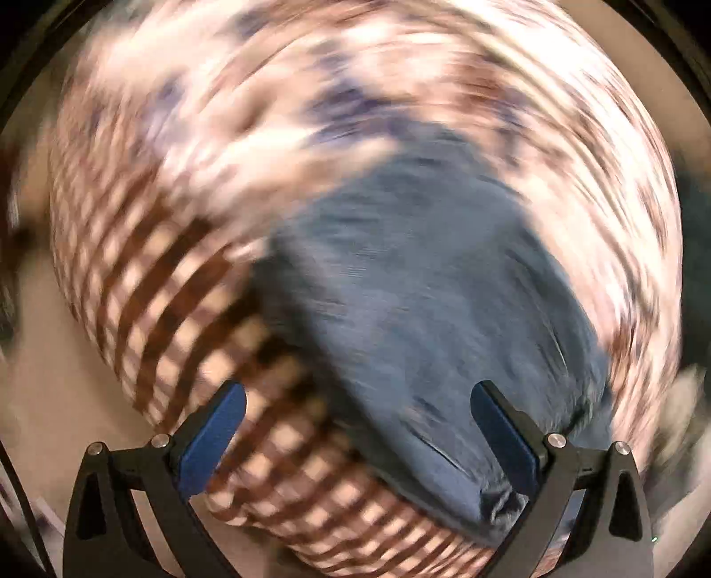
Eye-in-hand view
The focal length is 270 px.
point <463, 331> distance from viewpoint: 180 mm.
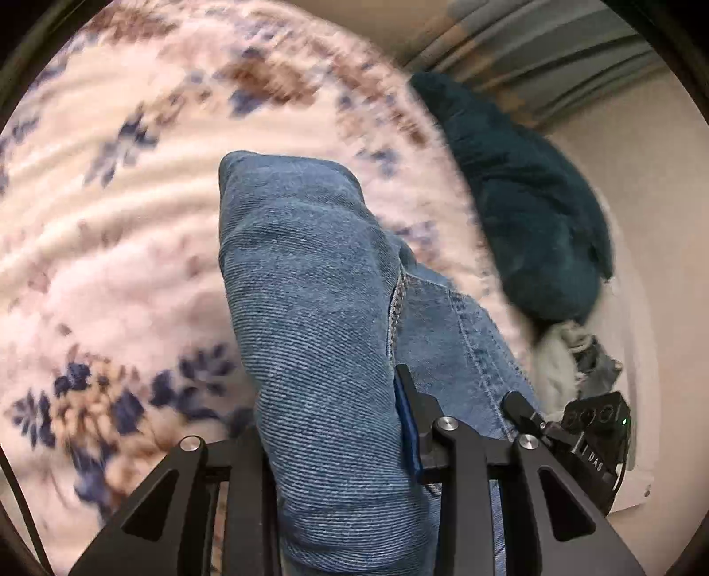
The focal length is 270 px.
point <173, 358> distance from viewpoint: 142 mm.
